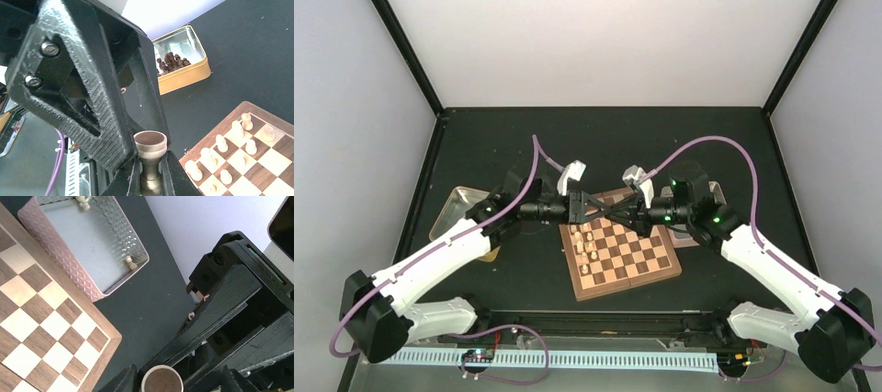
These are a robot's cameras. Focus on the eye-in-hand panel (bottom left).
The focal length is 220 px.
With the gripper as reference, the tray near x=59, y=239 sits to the left.
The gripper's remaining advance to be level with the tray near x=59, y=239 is 24.4 cm.
